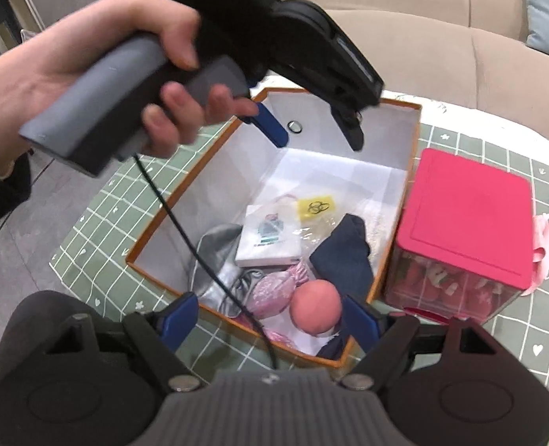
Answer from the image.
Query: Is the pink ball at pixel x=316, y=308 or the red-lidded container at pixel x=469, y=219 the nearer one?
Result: the red-lidded container
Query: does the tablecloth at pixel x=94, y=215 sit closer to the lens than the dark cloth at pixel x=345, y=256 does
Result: no
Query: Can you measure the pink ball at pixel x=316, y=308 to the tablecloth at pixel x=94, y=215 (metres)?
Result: approximately 0.458 metres
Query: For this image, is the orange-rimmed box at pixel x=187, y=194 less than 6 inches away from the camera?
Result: no
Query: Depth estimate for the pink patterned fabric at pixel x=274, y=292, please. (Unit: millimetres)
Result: approximately 289 millimetres
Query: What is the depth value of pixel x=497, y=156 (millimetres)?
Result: approximately 365 millimetres
